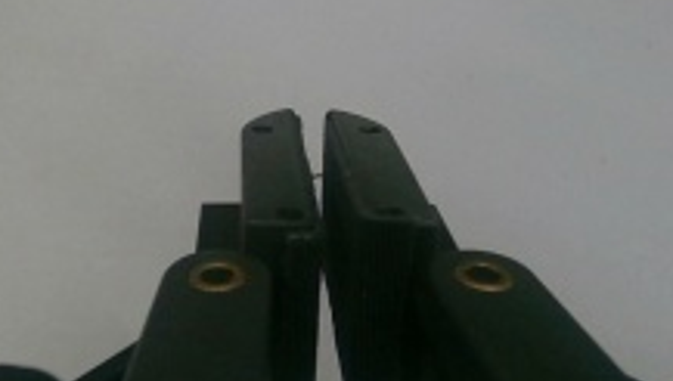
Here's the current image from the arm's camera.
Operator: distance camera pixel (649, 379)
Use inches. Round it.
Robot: 6
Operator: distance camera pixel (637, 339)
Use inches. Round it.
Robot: 7
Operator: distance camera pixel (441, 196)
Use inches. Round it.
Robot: 7
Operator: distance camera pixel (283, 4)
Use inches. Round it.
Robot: 8
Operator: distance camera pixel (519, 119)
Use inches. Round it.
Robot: 8
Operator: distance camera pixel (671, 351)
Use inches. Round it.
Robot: 7
